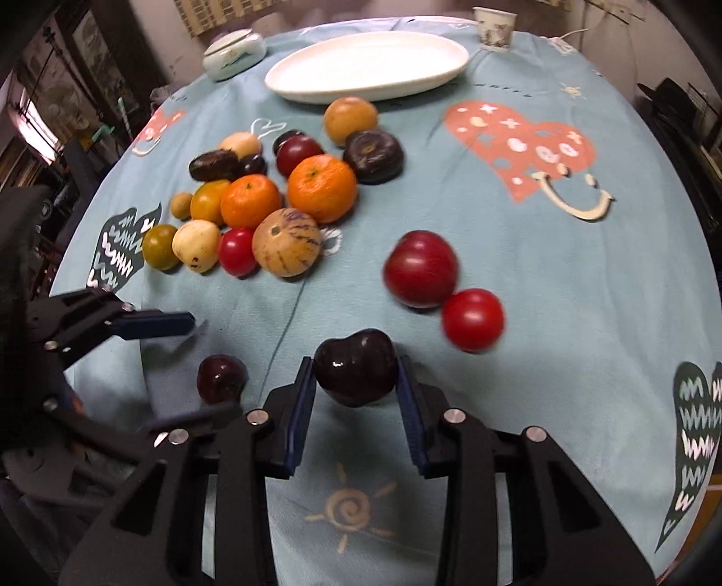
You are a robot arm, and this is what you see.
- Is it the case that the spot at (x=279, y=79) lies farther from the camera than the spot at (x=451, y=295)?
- Yes.
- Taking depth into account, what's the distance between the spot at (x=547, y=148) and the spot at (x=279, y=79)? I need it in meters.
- Looks like 0.322 metres.
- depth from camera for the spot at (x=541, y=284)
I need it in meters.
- Around 0.141 metres.
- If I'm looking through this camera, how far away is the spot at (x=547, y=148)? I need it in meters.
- Somewhere near 0.177 metres.
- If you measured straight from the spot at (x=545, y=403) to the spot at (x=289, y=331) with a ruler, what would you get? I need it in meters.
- Close to 0.151 metres.
